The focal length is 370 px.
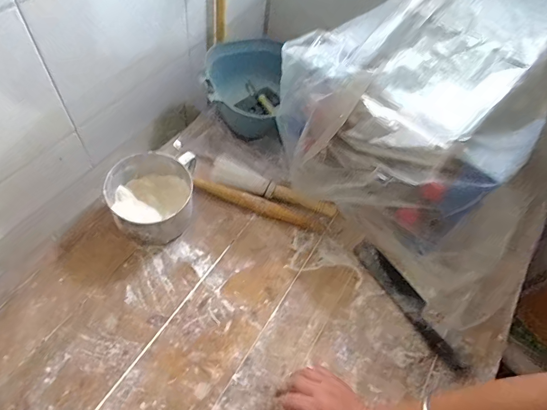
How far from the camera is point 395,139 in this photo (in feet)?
1.82

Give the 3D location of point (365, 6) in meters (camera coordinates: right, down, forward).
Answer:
(0.267, -0.580, 1.093)

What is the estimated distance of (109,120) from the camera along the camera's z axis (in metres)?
0.79

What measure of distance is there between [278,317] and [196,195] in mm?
278

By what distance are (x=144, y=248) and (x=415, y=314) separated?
486 mm

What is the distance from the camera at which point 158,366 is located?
54.7 centimetres

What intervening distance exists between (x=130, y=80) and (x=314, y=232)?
51.1 centimetres

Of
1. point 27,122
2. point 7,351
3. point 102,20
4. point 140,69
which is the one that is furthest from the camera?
point 140,69

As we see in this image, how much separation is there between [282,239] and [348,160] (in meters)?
0.19

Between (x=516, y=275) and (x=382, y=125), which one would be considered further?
(x=516, y=275)

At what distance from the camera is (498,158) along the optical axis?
50.8 centimetres

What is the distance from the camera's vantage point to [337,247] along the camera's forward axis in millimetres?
695

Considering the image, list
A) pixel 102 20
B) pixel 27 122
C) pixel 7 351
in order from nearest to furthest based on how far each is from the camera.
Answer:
pixel 7 351 → pixel 27 122 → pixel 102 20

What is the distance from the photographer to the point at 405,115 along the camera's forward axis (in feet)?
1.94

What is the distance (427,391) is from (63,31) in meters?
0.80

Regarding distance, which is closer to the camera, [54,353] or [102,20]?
[54,353]

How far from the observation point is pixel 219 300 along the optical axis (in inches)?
24.22

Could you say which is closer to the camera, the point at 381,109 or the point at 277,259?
the point at 381,109

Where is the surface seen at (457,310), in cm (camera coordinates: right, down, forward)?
(31.4, 18.0, 64.6)

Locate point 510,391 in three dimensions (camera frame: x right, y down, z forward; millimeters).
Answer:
(237, 187, 380)

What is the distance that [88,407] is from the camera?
510mm

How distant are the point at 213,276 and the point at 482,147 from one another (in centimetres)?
45.7

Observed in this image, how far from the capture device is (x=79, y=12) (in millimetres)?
609
